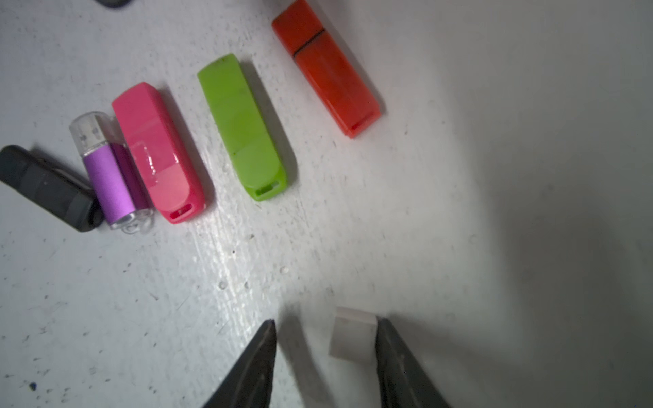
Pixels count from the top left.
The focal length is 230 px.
You point straight at the small white cover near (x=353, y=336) after moving 1.1 centimeters right and 0.0 centimeters down.
